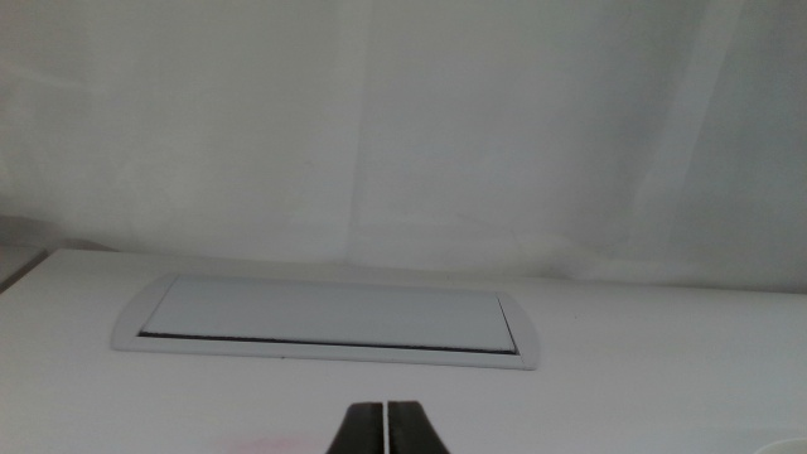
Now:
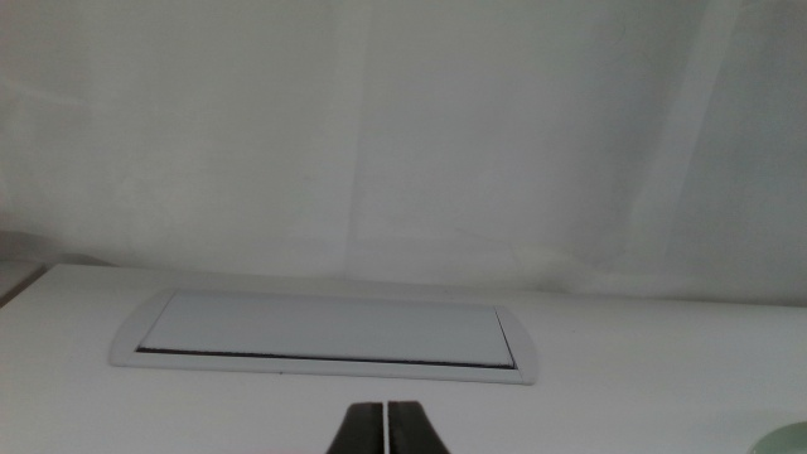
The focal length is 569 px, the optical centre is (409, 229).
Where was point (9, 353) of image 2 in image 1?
[11, 337]
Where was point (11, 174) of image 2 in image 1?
[12, 158]
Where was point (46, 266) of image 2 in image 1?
[47, 251]
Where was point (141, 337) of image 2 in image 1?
[143, 321]
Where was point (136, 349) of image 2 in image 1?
[138, 334]
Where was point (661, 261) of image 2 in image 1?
[664, 248]
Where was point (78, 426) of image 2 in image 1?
[81, 410]
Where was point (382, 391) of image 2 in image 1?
[384, 376]
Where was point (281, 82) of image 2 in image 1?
[282, 66]
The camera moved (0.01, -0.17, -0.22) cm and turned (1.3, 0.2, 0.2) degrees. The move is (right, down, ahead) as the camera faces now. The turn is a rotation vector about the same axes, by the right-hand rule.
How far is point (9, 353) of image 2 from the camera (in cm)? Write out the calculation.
Match in image 1: (11, 337)
Lens distortion: small
With the camera's turn undone = (11, 337) rotated by (-1.3, -0.2, -0.2) degrees = (7, 352)
Disparity in x = 7 − 9 = -2 px, too small to triangulate
Depth ≈ 41.7 cm
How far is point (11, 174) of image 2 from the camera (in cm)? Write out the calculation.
Match in image 1: (12, 158)
Lens distortion: small
With the camera's turn undone = (12, 158) rotated by (-1.3, -0.2, -0.2) degrees = (10, 172)
Disparity in y = 172 − 174 = -2 px, too small to triangulate
Depth ≈ 52.5 cm
